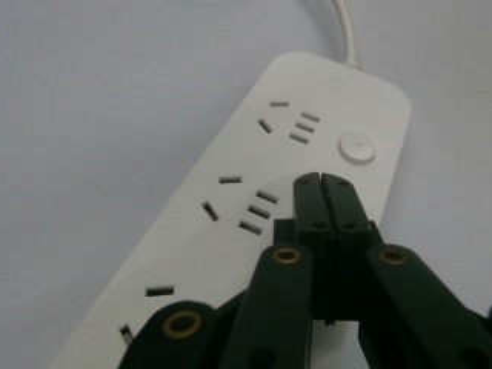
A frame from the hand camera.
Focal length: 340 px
The power strip is fixed in place; which horizontal direction should the round button be shifted to reach it?

left

Does the round button measure under 31 millimeters across? True or false?

true

